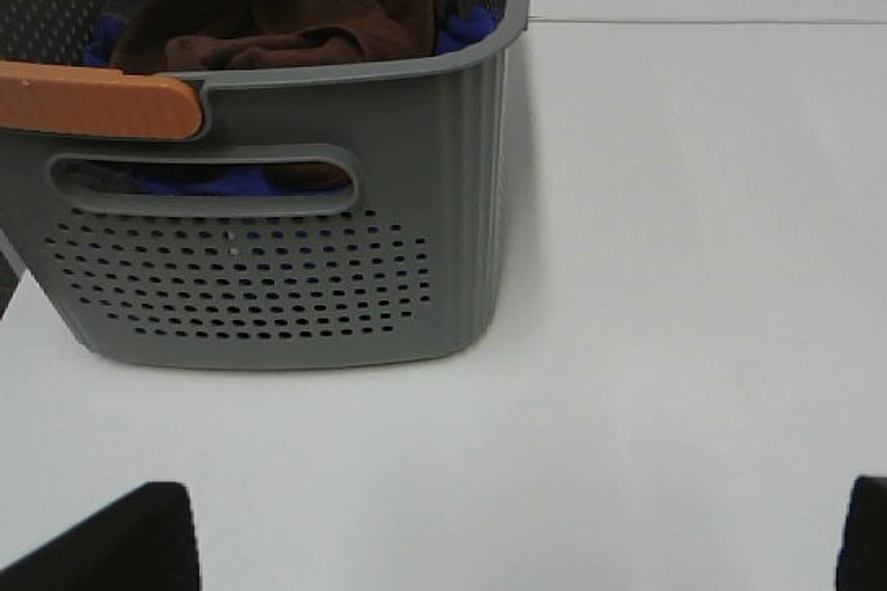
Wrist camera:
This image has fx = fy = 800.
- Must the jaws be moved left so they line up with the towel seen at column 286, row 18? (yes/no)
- Yes
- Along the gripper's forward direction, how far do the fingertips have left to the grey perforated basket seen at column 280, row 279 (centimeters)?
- 26.3cm from the fingertips.
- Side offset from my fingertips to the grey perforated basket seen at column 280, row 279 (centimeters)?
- About 10.9cm to the left.
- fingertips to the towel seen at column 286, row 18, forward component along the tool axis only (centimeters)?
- Approx. 39.2cm.
